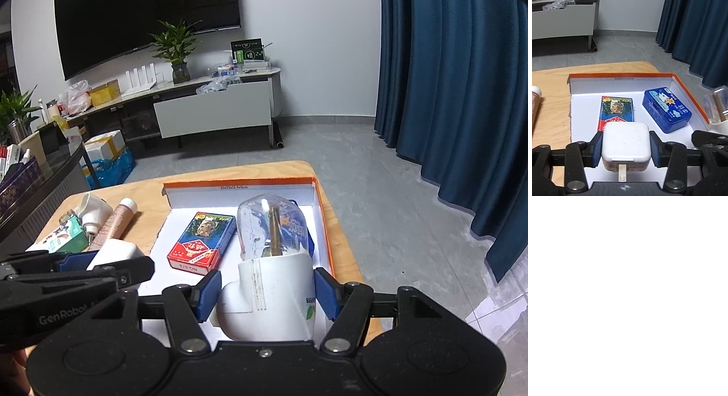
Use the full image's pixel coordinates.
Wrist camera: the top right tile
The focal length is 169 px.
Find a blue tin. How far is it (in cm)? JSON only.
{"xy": [666, 115], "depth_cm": 27.9}
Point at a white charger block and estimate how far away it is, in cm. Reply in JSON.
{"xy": [626, 143], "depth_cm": 12.9}
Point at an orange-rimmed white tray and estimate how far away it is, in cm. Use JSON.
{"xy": [659, 145], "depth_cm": 11.4}
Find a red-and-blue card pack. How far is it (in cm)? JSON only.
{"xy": [617, 110], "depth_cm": 28.9}
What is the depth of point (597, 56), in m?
1.279
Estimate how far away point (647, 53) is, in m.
1.446
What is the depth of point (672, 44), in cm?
148.3
